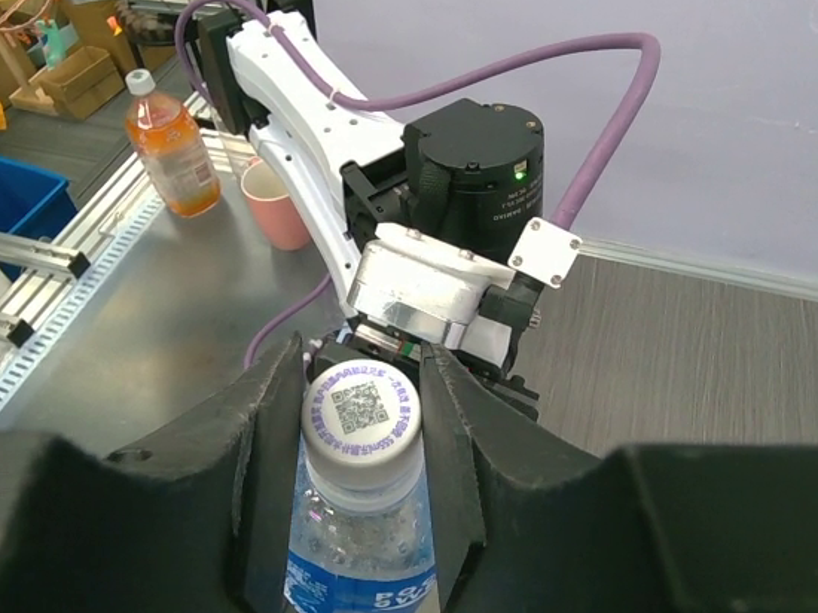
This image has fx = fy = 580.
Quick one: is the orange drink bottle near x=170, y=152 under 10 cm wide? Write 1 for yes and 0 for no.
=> 1
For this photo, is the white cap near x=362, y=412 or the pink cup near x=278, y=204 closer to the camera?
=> the white cap
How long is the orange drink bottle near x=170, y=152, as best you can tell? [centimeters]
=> roughly 20.5 cm
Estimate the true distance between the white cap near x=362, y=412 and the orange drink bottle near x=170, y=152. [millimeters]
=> roughly 691 mm
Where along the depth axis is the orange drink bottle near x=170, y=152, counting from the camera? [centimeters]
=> roughly 74.5 cm
